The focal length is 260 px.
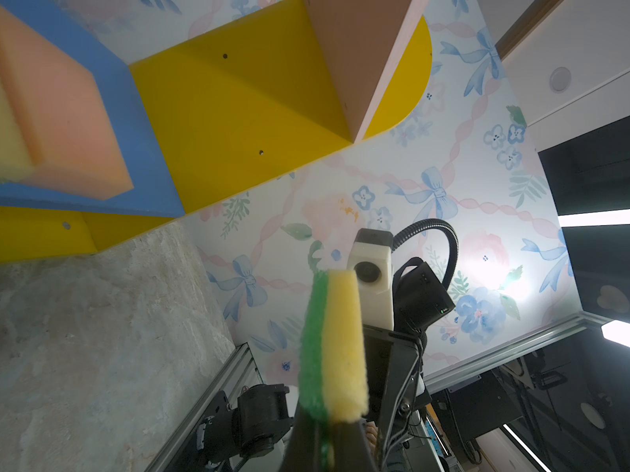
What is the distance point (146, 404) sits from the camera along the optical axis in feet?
1.227

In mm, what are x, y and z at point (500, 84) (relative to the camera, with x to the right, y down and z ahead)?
(512, -390, 715)

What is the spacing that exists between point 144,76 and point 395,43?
0.357 metres

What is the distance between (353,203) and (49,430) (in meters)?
0.654

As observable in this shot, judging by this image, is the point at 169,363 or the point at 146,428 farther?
the point at 169,363

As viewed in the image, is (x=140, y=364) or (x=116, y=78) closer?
(x=116, y=78)

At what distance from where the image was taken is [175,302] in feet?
1.706

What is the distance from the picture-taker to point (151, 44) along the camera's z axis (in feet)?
2.208

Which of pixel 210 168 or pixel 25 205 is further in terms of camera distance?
pixel 210 168

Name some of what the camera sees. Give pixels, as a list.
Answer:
- green scrub backing [312, 347]

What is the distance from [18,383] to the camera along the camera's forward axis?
25.3 centimetres

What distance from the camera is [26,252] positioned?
294 mm

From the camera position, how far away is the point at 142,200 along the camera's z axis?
0.294 metres

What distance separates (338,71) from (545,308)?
84.8 centimetres

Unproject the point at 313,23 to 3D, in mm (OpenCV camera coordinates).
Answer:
(-1, -261, 353)

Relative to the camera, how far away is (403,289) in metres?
0.288

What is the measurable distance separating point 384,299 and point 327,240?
0.524 m

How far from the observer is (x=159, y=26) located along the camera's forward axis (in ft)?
2.102
